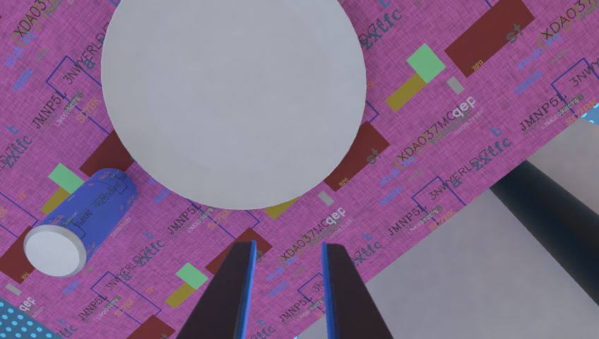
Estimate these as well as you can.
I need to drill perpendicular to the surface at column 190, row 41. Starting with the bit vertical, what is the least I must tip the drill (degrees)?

About 0°

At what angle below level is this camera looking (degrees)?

About 68°

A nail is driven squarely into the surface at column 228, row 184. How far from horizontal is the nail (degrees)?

About 65°

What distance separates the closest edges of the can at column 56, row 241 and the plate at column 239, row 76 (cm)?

About 3cm

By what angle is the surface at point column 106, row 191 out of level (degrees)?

About 90°

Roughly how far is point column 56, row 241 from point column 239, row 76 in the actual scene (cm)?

About 22cm

